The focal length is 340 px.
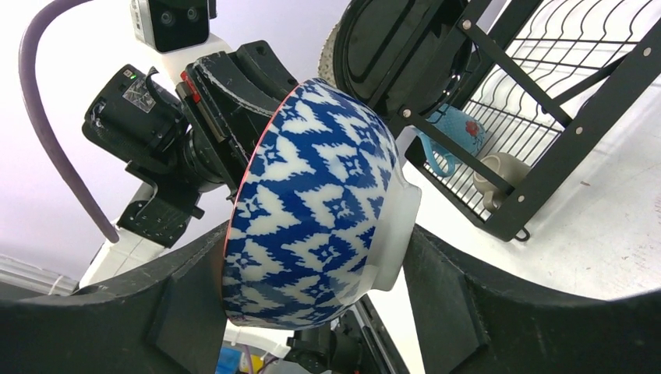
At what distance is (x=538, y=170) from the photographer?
0.384m

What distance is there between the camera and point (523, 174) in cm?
41.3

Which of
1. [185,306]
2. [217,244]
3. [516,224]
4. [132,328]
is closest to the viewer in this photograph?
[132,328]

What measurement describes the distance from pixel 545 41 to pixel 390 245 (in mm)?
578

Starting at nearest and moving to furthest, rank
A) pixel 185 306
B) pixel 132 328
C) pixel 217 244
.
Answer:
pixel 132 328, pixel 185 306, pixel 217 244

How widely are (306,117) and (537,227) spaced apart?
1.387 ft

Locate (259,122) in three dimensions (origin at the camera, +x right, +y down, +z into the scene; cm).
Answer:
(-4.3, -4.1, 21.5)

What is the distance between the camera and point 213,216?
76.6 cm

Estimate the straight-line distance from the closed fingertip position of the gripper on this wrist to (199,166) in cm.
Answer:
16.3

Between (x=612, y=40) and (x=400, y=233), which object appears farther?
(x=612, y=40)

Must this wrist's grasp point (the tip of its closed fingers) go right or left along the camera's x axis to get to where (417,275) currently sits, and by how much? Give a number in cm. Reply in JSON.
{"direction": "right", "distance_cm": 3.6}

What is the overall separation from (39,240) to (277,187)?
86.6 centimetres

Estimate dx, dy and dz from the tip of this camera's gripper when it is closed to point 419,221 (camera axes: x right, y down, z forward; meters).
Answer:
(0.175, 0.048, 0.487)

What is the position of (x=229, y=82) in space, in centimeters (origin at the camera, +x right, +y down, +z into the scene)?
(-5.9, -6.2, 20.3)

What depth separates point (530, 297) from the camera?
6.5 centimetres

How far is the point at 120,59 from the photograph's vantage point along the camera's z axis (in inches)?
25.18

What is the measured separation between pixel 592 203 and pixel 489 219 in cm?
11.1

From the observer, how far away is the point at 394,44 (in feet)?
1.072

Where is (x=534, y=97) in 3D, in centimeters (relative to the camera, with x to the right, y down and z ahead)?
(21.7, -9.3, 35.2)

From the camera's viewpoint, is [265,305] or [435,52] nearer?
[265,305]

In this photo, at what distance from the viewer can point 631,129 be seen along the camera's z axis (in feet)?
1.248

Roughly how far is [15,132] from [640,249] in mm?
967

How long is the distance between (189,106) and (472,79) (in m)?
0.561

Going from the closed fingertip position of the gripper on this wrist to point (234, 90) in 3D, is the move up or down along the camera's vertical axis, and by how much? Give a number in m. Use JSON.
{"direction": "up", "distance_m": 0.075}

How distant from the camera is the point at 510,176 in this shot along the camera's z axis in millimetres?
415

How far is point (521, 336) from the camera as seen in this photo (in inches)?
2.30
